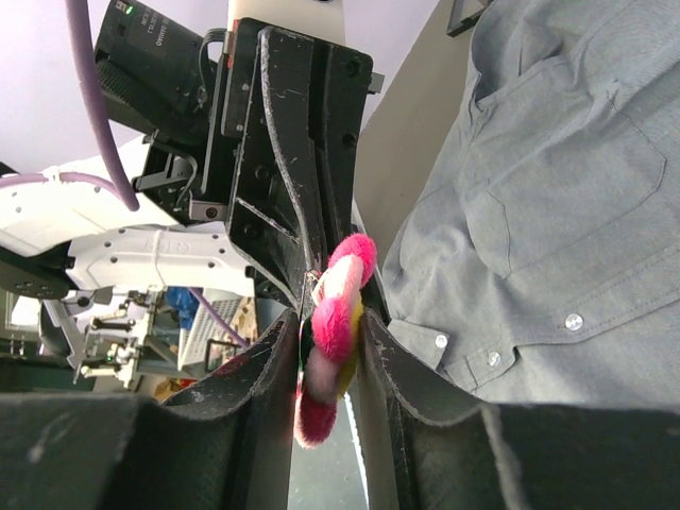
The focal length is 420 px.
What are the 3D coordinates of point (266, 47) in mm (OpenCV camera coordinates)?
(-30, -85, 166)

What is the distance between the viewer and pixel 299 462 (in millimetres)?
591

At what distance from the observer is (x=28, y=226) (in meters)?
0.357

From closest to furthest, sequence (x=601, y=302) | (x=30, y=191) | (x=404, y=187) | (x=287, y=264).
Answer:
(x=287, y=264) → (x=601, y=302) → (x=30, y=191) → (x=404, y=187)

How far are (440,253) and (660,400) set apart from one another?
208 mm

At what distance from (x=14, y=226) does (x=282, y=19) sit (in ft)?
1.041

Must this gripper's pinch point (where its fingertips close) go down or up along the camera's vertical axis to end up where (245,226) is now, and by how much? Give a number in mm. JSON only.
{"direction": "up", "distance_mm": 35}

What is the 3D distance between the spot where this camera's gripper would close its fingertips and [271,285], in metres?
0.323

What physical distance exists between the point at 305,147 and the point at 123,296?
3254 millimetres

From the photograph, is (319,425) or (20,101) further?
(20,101)

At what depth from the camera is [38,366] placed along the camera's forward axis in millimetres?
4336

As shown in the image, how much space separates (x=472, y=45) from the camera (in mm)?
399

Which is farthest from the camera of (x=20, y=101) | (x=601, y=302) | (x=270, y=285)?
(x=20, y=101)

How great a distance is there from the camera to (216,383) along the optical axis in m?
0.083

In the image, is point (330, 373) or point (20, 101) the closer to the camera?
point (330, 373)

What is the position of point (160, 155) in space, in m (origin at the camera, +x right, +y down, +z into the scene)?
(-0.138, -0.079, 0.318)

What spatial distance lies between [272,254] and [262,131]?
0.056m

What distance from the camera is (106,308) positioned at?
2869 mm

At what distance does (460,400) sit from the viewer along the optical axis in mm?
73

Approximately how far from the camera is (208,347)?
33.97 inches

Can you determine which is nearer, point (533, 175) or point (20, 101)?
point (533, 175)

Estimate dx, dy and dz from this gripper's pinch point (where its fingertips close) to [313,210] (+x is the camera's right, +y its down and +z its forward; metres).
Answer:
(-0.007, -0.039, 0.017)

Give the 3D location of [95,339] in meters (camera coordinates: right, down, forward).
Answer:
(-1.719, 0.569, 2.897)

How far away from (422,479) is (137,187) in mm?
315

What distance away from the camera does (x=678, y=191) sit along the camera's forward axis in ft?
0.808

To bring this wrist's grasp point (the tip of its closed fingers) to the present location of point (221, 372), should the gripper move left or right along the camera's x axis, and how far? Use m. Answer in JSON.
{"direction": "left", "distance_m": 0.022}

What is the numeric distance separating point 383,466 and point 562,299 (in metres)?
0.270
